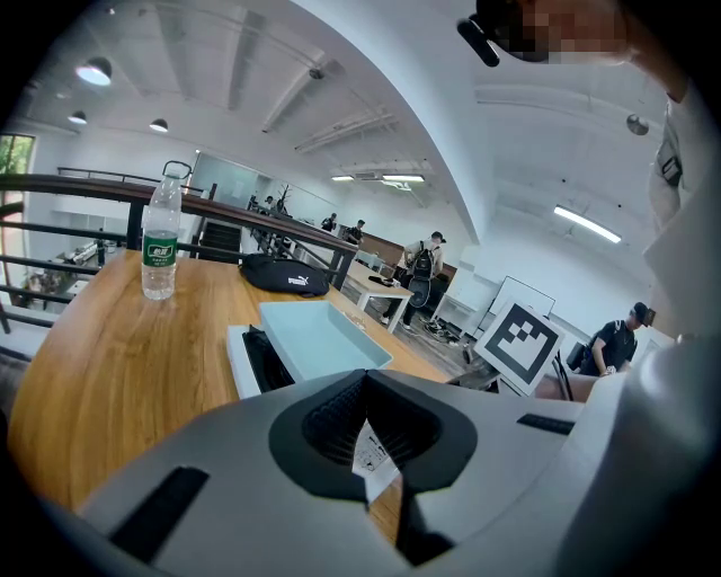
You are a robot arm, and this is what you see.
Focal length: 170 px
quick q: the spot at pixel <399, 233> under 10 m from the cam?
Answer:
yes
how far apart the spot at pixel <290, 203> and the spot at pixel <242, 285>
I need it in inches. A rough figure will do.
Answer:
219 in
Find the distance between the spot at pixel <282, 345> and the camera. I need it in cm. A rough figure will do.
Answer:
21 cm
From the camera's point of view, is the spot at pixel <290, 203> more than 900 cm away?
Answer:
no
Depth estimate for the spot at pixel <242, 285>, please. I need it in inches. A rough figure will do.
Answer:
21 in
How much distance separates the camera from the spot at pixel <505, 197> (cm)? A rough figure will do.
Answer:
285 cm
